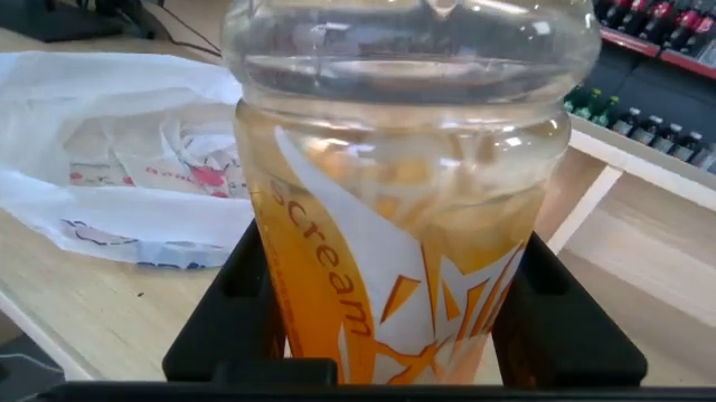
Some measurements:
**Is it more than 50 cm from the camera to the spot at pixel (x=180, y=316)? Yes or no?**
No

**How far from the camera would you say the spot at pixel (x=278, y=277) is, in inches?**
Around 3.1 in

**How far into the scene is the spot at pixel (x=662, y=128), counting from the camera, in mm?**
Around 1554 mm

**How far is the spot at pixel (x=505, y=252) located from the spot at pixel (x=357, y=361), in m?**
Around 0.039 m

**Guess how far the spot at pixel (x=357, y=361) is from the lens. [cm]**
Around 8.0 cm

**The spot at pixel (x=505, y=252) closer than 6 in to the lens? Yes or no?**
Yes

